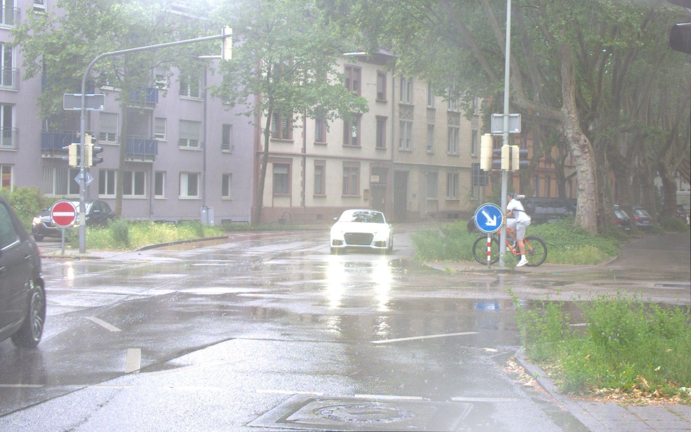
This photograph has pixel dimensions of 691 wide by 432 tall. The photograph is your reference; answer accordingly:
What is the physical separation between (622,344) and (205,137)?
5887cm

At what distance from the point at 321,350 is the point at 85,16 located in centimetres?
4648

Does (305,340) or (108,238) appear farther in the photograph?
(108,238)

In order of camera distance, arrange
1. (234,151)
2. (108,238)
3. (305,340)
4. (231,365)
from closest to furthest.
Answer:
(231,365) < (305,340) < (108,238) < (234,151)

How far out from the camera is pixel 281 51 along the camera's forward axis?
63.5 meters

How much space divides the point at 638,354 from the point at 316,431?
358cm

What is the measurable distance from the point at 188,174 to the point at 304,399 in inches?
2308

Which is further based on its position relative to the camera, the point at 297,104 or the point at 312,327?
the point at 297,104

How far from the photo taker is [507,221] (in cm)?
2758

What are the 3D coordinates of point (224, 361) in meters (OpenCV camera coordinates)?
(-1.04, 1.31, 10.85)

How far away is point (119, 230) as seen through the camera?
30.1 meters

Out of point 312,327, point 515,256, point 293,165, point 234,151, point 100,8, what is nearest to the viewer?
point 312,327

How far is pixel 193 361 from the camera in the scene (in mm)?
10863

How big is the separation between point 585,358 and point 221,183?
196ft

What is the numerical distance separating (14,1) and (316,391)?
50.4 meters

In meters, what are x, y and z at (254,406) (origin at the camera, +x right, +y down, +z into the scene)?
(-0.62, 1.36, 8.67)

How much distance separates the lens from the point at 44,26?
52052 mm

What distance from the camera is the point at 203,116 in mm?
68021

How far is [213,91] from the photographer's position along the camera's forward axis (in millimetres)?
68784

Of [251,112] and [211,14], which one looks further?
[251,112]

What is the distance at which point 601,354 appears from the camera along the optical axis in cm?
1070

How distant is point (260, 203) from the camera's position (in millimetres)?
72852

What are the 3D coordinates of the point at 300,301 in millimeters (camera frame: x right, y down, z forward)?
(-584, 1220, 16826)
